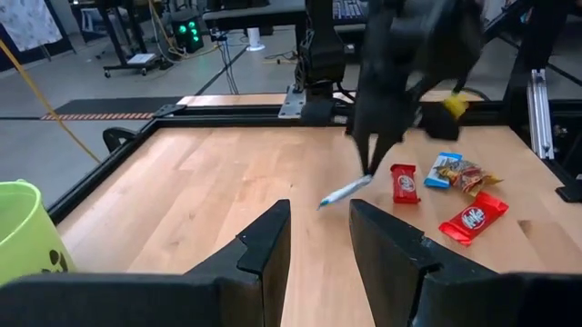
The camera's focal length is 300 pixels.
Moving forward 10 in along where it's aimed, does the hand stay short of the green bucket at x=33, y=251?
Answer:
no
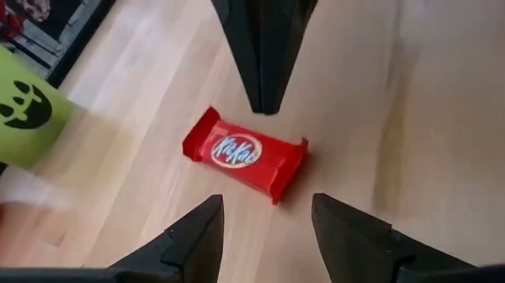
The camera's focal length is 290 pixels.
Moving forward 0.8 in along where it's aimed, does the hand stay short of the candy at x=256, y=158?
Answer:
yes
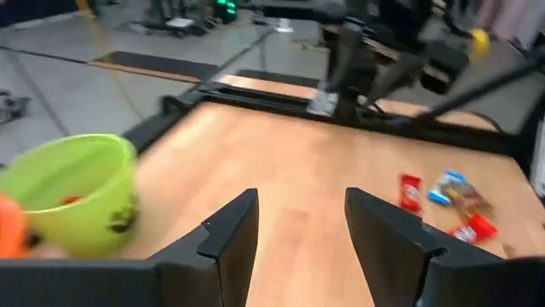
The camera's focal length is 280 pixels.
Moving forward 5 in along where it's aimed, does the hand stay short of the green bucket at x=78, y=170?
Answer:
yes
